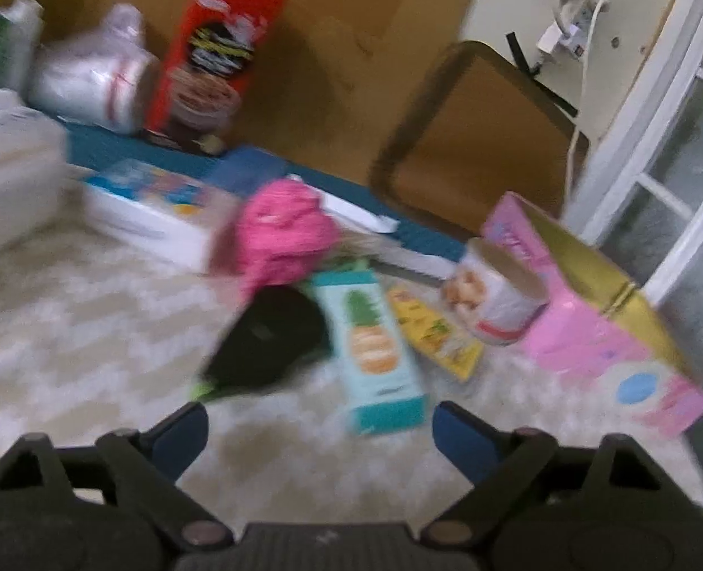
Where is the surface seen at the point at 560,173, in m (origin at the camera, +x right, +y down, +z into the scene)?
(0.352, -0.191, 0.616)

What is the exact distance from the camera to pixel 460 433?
0.377ft

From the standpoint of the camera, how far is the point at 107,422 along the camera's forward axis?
0.462 feet

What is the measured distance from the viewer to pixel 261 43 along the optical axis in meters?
0.333

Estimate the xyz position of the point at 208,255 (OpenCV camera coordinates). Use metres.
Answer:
(-0.082, -0.018, 0.228)

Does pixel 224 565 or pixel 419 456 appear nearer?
pixel 224 565

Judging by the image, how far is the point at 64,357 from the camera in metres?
0.151

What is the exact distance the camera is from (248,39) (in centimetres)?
32.6

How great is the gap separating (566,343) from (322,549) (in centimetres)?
33.4

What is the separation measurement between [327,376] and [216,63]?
0.300 meters

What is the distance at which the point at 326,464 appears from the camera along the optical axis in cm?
17.6

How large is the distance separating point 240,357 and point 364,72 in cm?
42.3

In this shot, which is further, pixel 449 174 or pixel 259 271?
pixel 449 174

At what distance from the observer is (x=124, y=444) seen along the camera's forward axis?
0.078 metres

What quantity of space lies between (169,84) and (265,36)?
0.328 feet

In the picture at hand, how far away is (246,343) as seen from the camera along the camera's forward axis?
196 mm

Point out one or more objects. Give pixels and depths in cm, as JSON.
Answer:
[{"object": "teal pineapple packet", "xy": [375, 343], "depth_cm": 22.7}, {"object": "black pouch", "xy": [272, 343], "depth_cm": 20.3}, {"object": "red cereal box", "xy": [219, 61], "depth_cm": 33.0}, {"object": "round tin", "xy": [495, 296], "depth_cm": 30.5}, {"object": "white box", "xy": [155, 212], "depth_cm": 21.4}, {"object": "plastic bag", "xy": [93, 78], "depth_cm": 31.1}]

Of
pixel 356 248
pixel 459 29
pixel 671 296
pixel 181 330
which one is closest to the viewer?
pixel 181 330
